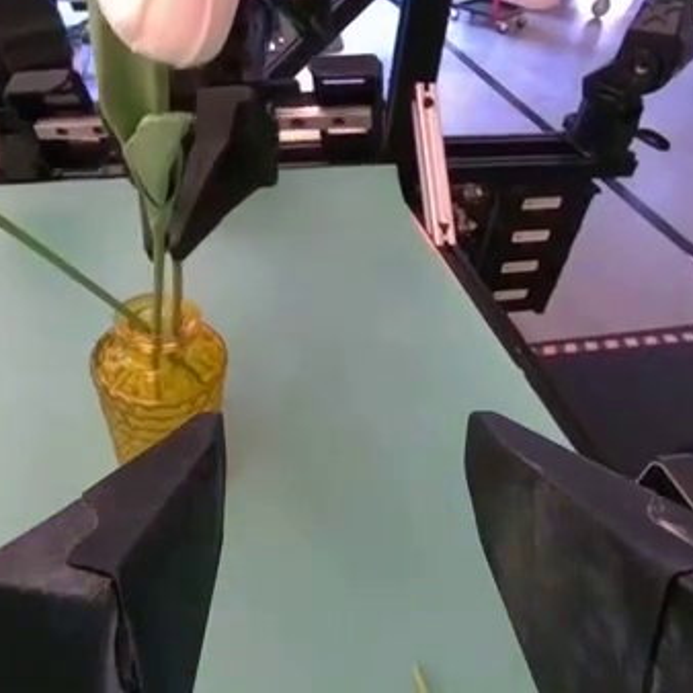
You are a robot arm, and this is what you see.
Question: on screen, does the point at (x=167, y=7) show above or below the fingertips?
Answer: above

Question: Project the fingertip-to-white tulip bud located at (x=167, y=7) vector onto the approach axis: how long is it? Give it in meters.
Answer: 0.060 m

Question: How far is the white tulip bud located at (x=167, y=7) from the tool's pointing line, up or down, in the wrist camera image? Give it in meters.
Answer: up by 0.072 m

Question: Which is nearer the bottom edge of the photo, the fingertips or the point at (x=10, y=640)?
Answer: the point at (x=10, y=640)

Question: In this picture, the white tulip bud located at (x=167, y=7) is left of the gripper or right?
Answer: left

